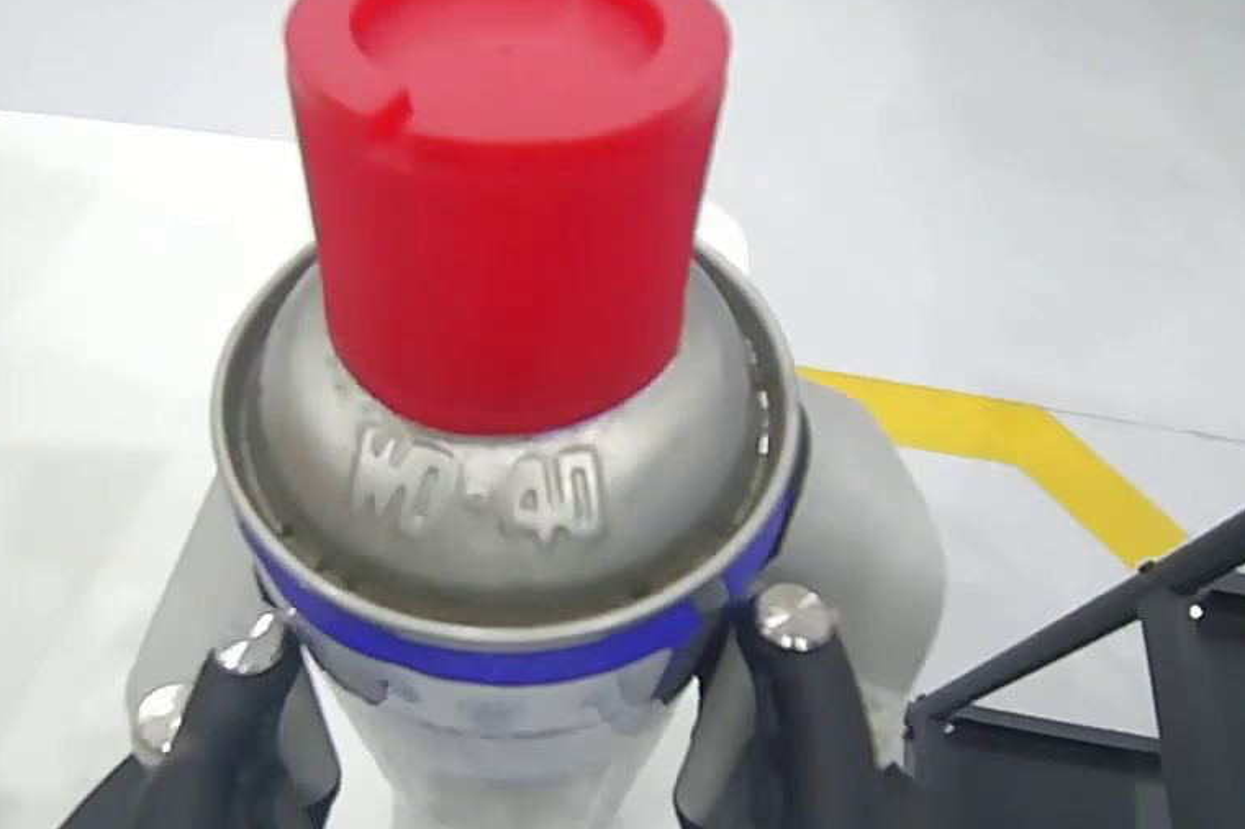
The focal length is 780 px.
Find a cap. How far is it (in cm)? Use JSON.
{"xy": [503, 113], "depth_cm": 5.5}
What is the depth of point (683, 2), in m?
0.063
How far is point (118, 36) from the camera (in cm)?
139.1
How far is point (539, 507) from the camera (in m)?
0.073
